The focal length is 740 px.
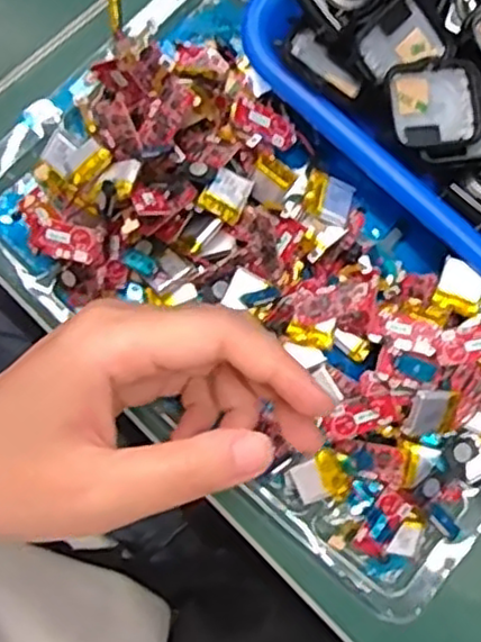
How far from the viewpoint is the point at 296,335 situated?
30.4 cm

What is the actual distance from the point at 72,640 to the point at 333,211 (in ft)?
0.71

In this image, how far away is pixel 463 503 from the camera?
307mm

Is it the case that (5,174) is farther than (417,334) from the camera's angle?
Yes

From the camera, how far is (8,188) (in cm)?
33.2

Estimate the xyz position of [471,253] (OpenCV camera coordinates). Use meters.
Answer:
(0.093, -0.027, 0.291)

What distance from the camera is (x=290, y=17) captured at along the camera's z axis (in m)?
0.30

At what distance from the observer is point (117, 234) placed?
1.041ft

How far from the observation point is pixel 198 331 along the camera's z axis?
228 millimetres

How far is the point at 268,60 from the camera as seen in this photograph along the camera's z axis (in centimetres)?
29.5

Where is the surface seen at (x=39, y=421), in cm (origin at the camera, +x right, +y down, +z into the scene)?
(-5.9, 2.9, 23.0)

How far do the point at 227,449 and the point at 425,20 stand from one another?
7.85 inches

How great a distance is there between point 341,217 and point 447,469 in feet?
0.37

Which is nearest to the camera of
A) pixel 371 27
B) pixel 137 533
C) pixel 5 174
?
pixel 371 27

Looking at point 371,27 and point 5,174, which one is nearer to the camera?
point 371,27

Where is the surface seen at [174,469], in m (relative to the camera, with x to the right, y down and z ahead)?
(-0.019, 0.043, 0.228)

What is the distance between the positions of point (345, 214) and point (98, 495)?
155mm

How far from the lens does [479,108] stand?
11.76 inches

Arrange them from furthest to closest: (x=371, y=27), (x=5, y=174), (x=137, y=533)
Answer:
(x=137, y=533), (x=5, y=174), (x=371, y=27)

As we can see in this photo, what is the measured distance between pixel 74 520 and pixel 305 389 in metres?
0.08

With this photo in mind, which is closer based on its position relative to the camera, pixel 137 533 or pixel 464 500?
pixel 464 500

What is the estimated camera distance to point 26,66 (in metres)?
0.34

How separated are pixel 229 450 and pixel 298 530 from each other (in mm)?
91
